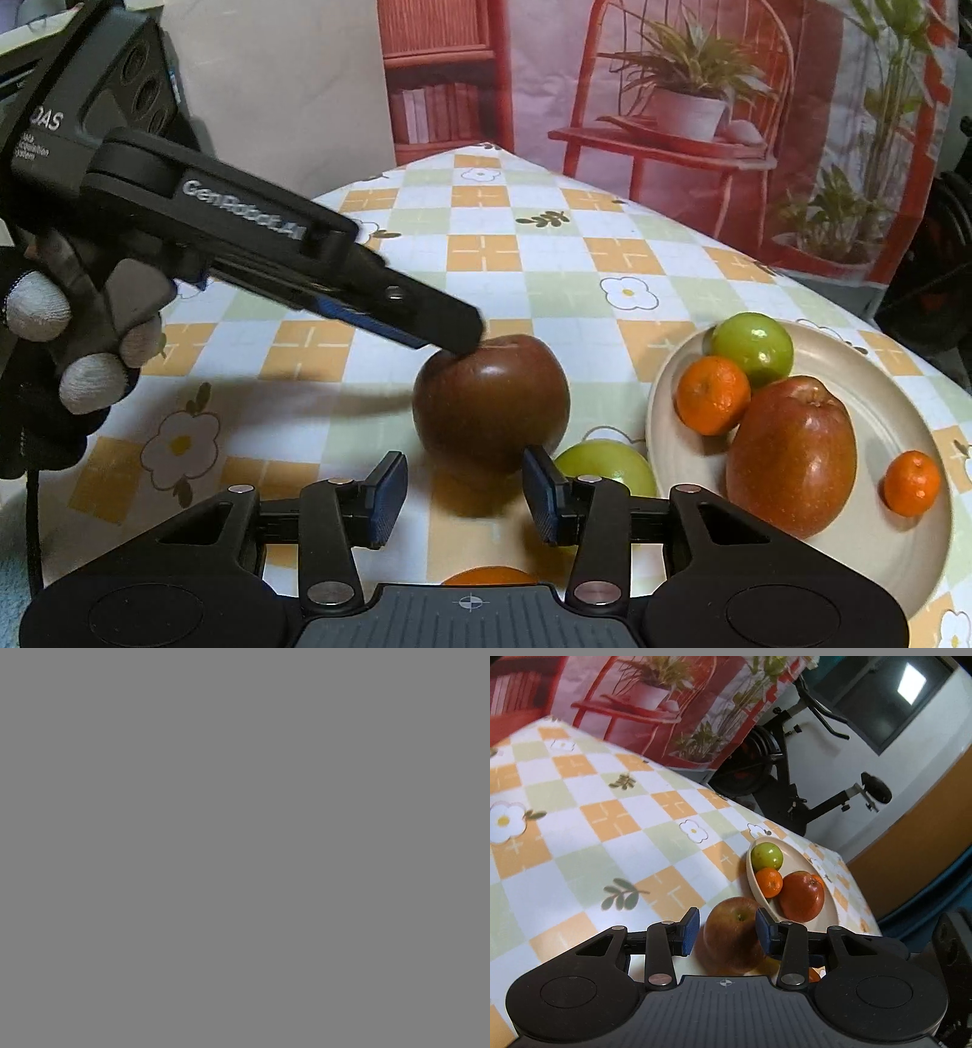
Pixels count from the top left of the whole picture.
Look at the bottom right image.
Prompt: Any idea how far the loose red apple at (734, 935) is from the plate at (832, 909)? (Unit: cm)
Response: Roughly 27.0 cm.

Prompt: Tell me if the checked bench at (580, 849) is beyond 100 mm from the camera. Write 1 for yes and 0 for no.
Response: 1

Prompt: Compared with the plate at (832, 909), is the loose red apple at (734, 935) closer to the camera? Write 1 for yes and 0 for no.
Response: 1

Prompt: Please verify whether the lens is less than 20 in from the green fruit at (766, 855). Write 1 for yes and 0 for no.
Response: 1

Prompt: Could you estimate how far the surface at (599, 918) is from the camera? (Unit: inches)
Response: Approximately 6.1 in.

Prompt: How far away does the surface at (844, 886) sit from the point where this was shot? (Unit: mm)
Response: Roughly 525 mm from the viewpoint.

